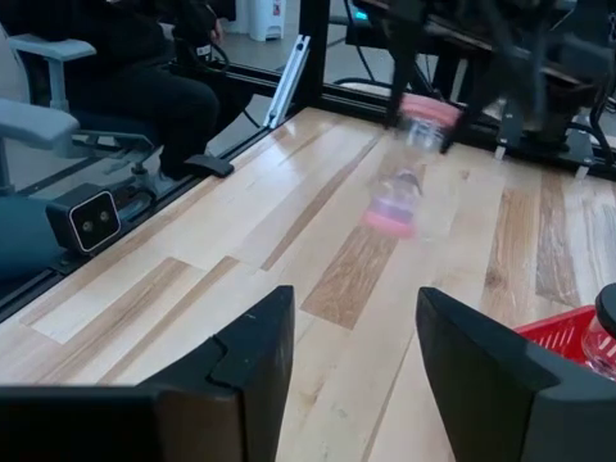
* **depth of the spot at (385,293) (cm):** 35.5
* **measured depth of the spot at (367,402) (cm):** 27.4
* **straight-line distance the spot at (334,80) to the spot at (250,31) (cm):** 318.7
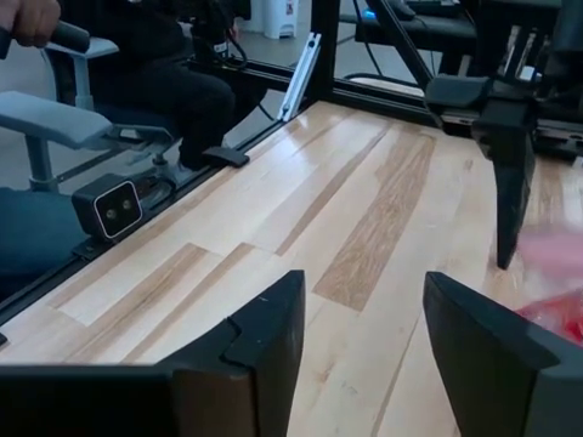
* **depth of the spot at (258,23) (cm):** 351.7
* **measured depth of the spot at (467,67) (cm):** 99.5
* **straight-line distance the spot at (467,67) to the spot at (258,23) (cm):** 294.4
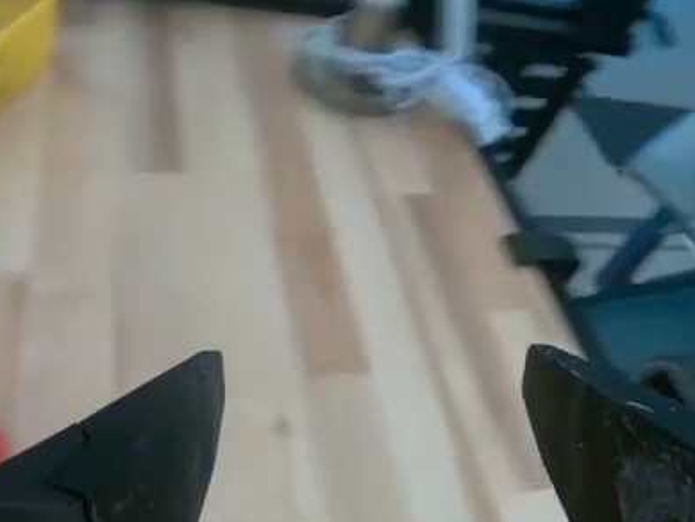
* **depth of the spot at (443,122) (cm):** 49.1
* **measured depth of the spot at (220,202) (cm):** 36.5
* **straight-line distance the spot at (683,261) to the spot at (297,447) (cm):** 181.1
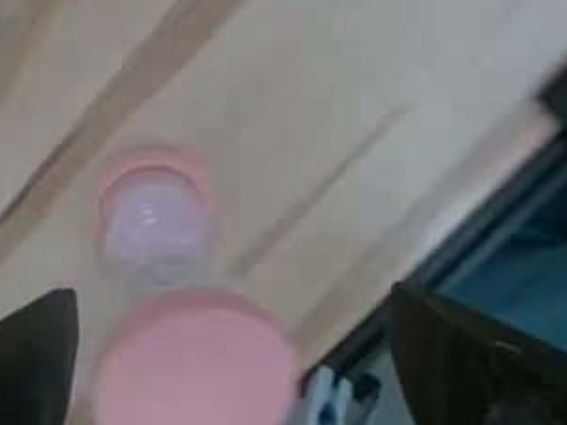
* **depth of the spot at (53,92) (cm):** 18.6
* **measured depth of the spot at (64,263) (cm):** 21.1
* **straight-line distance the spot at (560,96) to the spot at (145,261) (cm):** 16.3
